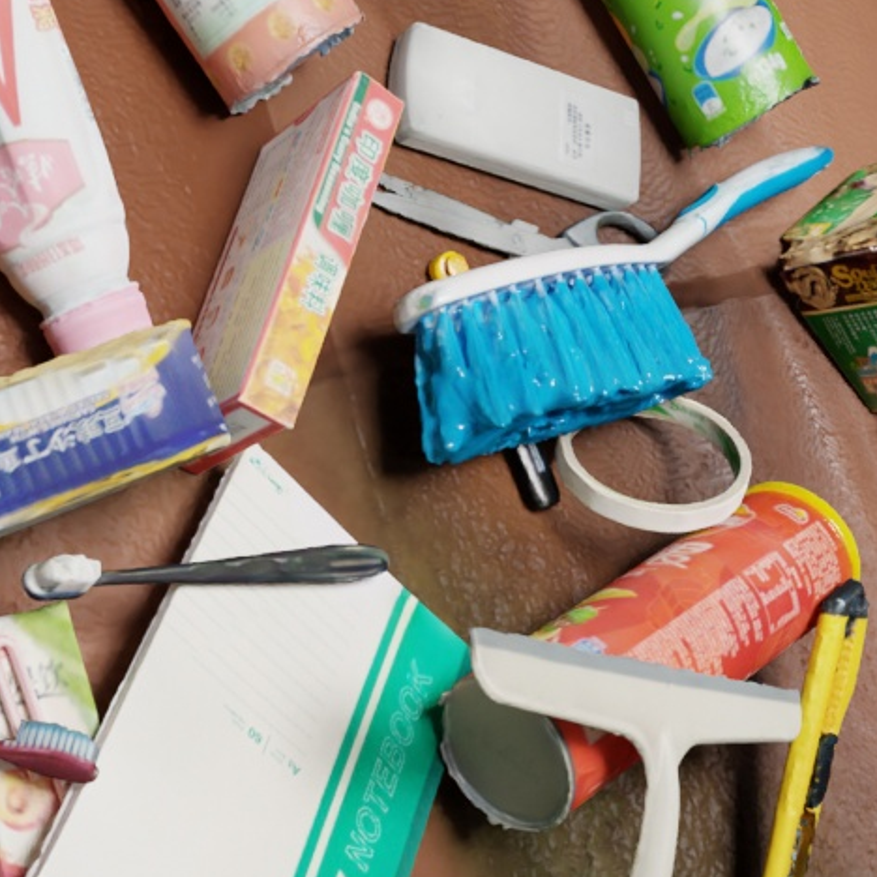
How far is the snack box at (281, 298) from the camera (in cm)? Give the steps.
Edge pixels: (354, 73), (215, 466)
Real span across the view ~ 16.7 cm
Span in the image = sqrt((354 - 215)**2 + (466 - 73)**2) = 417 px
Focal length ~ 1720 px
Distance from the camera = focal length * real span / span in the image = 1720 * 16.7 / 417 = 68.9 cm
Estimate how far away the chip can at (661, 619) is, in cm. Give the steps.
Edge pixels: (462, 791), (833, 508)
Real span across the view ~ 20.0 cm
Span in the image = sqrt((833 - 462)**2 + (791 - 508)**2) = 467 px
Distance from the camera = focal length * real span / span in the image = 1720 * 20.0 / 467 = 73.7 cm
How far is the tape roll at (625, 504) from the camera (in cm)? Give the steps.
Edge pixels: (554, 467), (752, 468)
Real span across the view ~ 8.9 cm
Span in the image = sqrt((752 - 554)**2 + (468 - 467)**2) = 198 px
Distance from the camera = focal length * real span / span in the image = 1720 * 8.9 / 198 = 77.3 cm
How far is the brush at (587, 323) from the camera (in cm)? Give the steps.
Edge pixels: (396, 323), (831, 163)
Real span across the view ~ 21.2 cm
Span in the image = sqrt((831 - 396)**2 + (323 - 163)**2) = 463 px
Distance from the camera = focal length * real span / span in the image = 1720 * 21.2 / 463 = 78.8 cm
